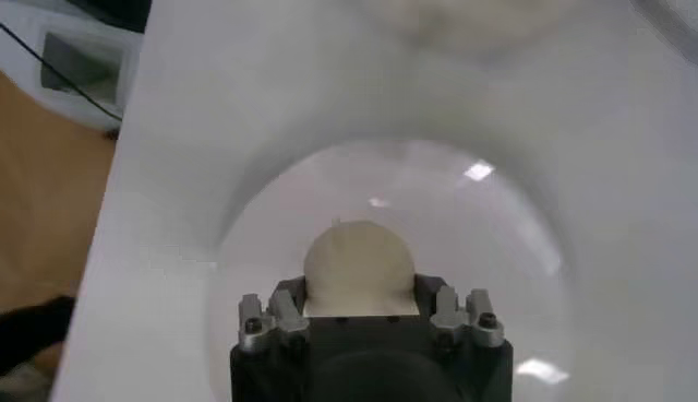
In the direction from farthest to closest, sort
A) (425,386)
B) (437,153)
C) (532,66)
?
(532,66) > (437,153) > (425,386)

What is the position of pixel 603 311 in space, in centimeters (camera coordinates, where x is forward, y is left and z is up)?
(34.3, -24.3, -10.0)

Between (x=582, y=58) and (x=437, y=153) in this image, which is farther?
(x=582, y=58)

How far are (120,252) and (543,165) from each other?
0.397m

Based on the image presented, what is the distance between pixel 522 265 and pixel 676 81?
0.245 meters

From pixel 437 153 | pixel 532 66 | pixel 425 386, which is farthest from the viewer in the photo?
pixel 532 66

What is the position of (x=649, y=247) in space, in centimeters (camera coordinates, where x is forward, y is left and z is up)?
(34.7, -29.1, -3.9)

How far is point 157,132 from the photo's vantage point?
320mm

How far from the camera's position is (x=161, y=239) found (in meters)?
0.319

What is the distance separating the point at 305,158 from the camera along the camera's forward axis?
0.979 ft

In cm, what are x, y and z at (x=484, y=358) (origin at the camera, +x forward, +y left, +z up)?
(14.1, -5.3, -6.0)

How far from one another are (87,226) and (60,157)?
0.214 m

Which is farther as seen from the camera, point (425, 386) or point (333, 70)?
point (333, 70)

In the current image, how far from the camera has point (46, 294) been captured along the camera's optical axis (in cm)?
103.8

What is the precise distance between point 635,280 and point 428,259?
0.692 ft

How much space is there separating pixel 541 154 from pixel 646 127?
0.112m

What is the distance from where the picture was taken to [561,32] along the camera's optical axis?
34.3cm

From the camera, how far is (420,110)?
1.094ft

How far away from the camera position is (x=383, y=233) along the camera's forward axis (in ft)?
0.767

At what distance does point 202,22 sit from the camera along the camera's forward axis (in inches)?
12.70

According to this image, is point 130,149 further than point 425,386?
Yes

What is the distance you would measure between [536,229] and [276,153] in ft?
0.788

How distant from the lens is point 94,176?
1038mm
